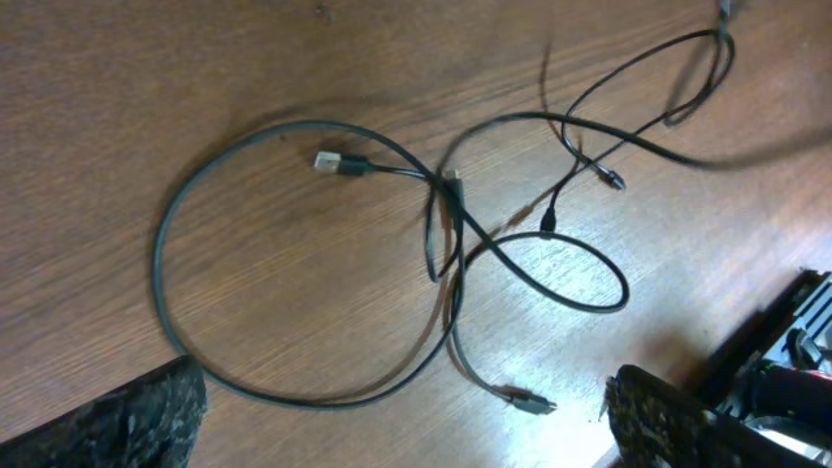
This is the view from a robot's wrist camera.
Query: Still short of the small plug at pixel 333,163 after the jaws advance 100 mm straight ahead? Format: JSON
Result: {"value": true}
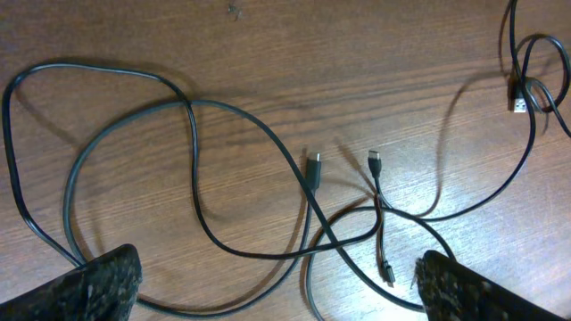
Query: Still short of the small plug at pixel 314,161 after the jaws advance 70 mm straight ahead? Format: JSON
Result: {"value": true}
